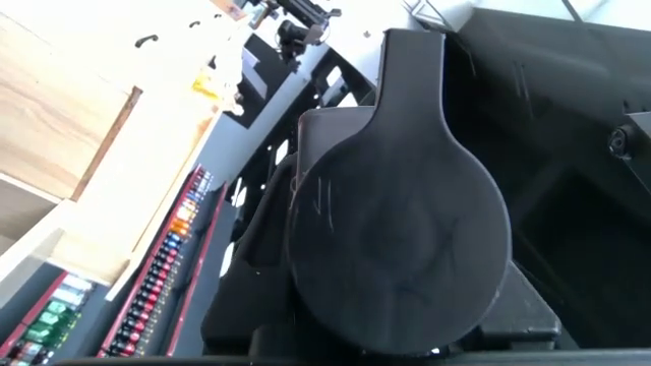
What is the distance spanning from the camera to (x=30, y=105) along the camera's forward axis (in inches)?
21.76

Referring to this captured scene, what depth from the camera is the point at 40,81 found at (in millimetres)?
539

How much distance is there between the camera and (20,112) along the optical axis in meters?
0.555

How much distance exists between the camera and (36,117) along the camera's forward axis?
563 mm

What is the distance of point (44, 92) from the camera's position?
21.54 inches
